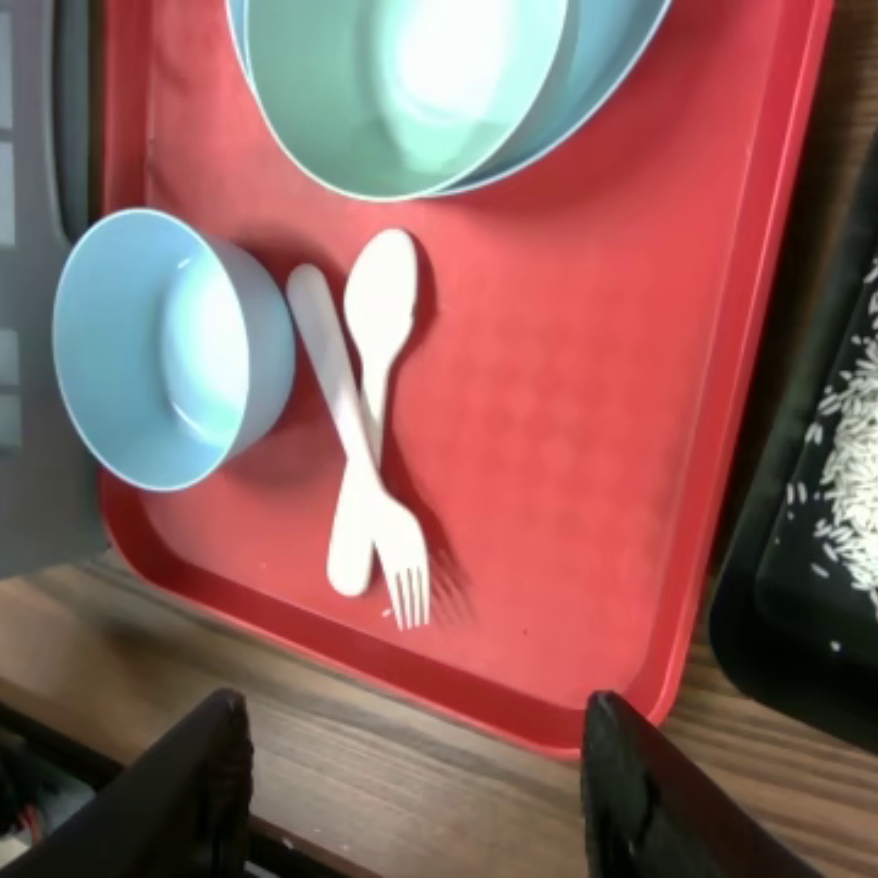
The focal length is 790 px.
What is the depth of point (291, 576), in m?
0.378
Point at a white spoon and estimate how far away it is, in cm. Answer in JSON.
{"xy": [381, 289], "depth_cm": 31.8}
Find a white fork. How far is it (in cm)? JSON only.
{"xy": [398, 532], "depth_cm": 33.0}
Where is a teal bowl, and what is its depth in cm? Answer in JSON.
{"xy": [174, 354], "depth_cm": 38.7}
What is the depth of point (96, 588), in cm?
45.5
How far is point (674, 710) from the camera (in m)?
0.297
